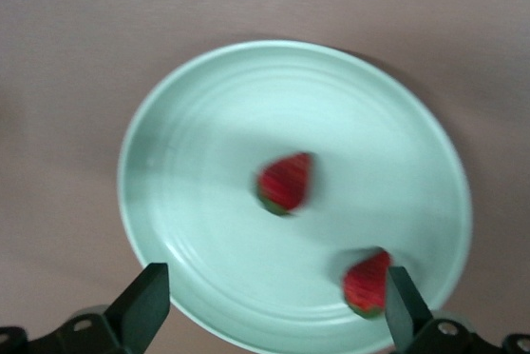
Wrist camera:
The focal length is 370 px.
Does a move to the right take the gripper toward the strawberry located at (365, 279)?
Yes
So in this frame, is the plate located at (255, 274) off to the left or the right of the gripper?
Left
